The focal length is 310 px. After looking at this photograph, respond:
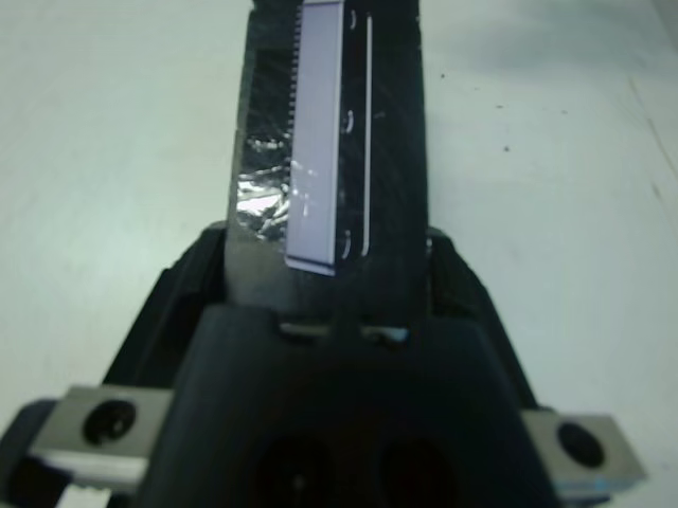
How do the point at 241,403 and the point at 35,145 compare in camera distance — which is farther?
the point at 35,145

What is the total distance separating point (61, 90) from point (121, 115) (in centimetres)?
2.8

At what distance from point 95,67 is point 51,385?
13.1cm

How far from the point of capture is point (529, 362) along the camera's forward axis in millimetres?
134

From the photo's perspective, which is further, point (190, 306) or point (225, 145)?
point (225, 145)

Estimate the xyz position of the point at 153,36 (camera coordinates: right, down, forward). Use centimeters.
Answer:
(-8.0, -10.4, 14.5)

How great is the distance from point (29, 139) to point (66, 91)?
0.026m

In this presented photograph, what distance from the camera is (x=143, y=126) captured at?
13.1 centimetres

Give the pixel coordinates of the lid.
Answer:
(318, 159)

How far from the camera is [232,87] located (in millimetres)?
144

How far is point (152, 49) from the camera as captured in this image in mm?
143

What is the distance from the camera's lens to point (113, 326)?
0.107 metres

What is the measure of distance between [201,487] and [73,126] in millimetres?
147

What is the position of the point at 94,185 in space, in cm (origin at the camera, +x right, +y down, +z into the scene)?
(-8.8, -2.7, 11.9)

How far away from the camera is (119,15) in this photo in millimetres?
145

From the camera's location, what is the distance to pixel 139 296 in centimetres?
11.1

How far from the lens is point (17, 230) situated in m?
0.110

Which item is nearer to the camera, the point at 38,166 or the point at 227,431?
the point at 227,431
